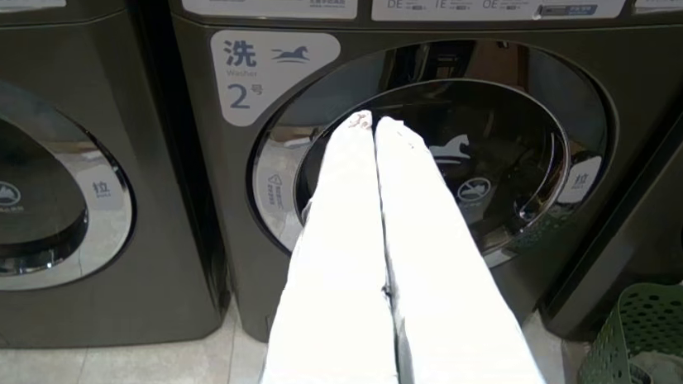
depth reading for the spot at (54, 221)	0.883 meters
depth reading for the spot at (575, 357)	1.282 meters
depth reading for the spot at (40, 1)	0.567 meters
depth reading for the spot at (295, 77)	0.649 meters
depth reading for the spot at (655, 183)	0.880 meters
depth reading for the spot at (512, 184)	0.857 meters
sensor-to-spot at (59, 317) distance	1.111 meters
